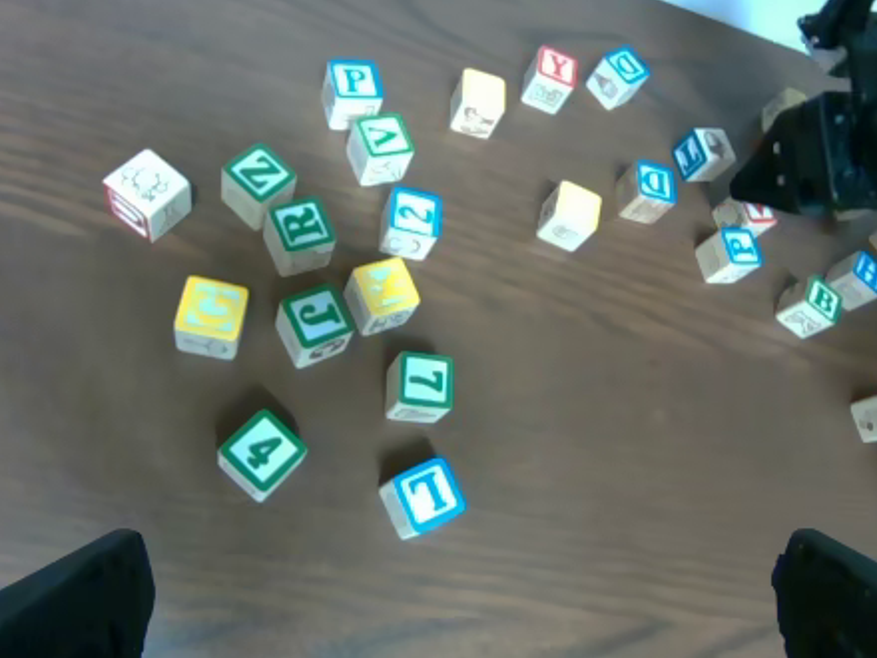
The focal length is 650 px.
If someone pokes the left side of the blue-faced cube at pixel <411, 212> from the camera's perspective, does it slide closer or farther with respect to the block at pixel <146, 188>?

Farther.

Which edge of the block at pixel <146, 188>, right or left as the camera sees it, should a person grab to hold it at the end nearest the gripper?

Right.

